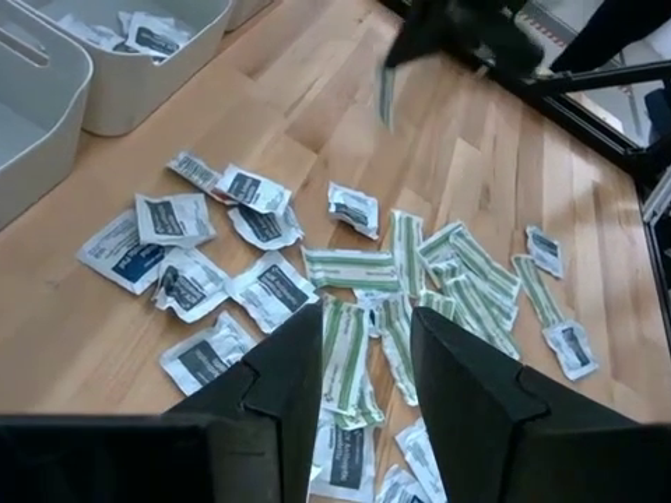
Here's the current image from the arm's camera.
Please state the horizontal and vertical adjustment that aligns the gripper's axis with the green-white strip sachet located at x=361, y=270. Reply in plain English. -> In the gripper's frame, pointing the fingers straight at the green-white strip sachet located at x=361, y=270 calls for a shift of 1.3 centimetres to the right and 8.2 centimetres down.
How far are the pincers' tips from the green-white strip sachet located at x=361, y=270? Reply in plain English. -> Measured at the fingertips, my distance to the green-white strip sachet located at x=361, y=270 is 25.9 centimetres.
